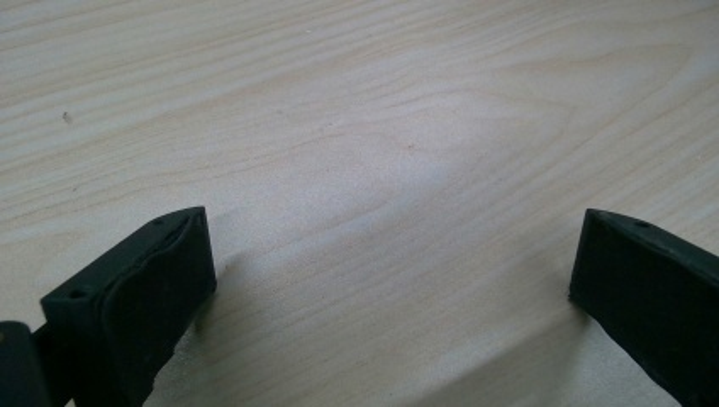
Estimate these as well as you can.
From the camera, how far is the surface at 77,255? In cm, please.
I'd estimate 10.1 centimetres.
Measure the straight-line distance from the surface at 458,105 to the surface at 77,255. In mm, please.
Roughly 123 millimetres in a straight line.
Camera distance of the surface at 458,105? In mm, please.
The surface at 458,105 sits about 123 millimetres away.
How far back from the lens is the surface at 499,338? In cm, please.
Looks like 9.1 centimetres.
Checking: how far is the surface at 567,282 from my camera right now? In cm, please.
It's 9.7 centimetres away.
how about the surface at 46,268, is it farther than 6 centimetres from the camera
Yes.
